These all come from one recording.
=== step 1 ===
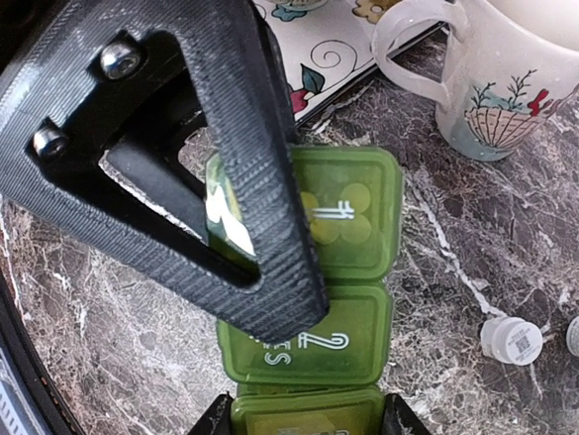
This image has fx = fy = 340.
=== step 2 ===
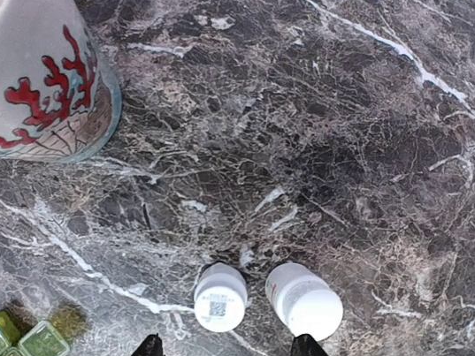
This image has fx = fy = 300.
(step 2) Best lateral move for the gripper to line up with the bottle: right.
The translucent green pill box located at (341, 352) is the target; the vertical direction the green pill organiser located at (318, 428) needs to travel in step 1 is up.
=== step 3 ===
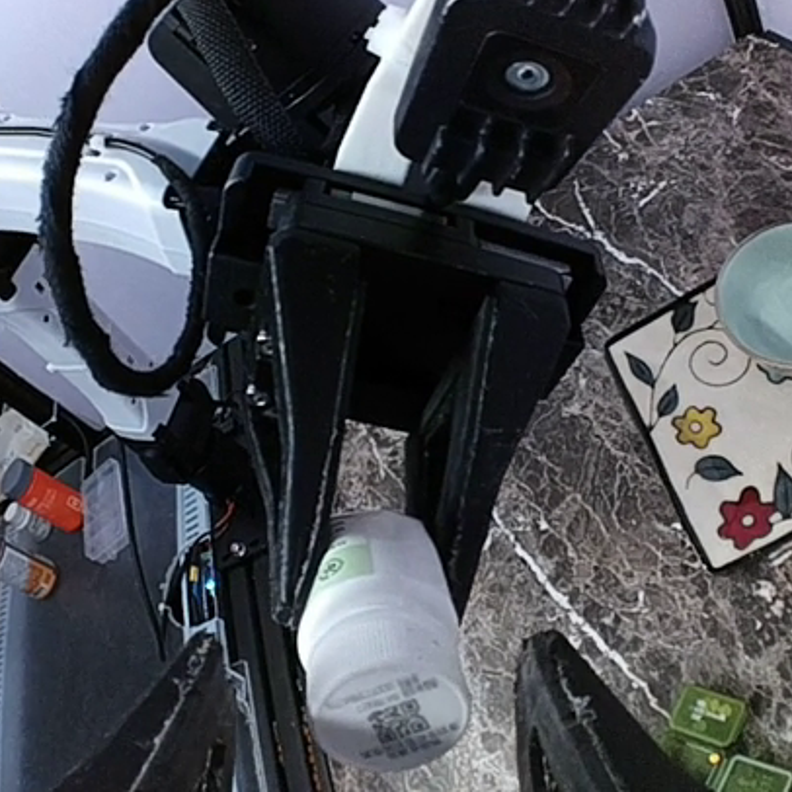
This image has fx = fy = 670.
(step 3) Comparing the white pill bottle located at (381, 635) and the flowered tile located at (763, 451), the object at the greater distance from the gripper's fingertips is the flowered tile.
